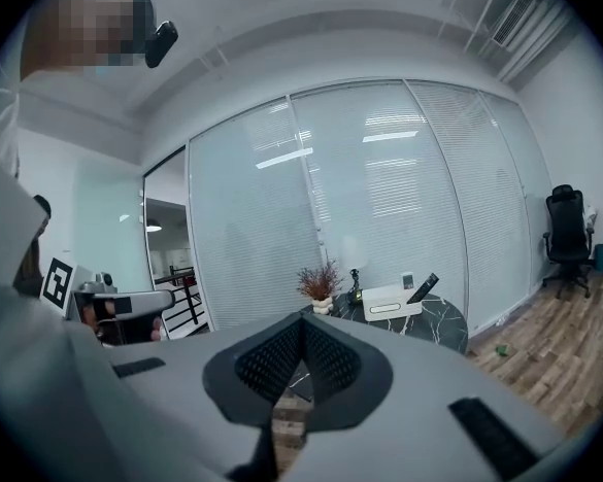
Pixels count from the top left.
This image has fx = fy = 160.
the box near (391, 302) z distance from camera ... 56 centimeters
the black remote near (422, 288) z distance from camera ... 54 centimeters
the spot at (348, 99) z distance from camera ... 98 centimeters
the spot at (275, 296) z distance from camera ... 110 centimeters
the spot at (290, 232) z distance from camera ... 107 centimeters
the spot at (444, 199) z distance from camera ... 88 centimeters
